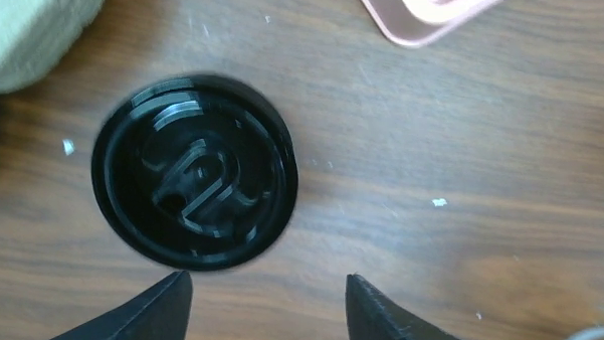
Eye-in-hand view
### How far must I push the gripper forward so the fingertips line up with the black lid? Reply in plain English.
Around 5.6 centimeters to go.

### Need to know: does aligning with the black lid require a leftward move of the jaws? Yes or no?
yes

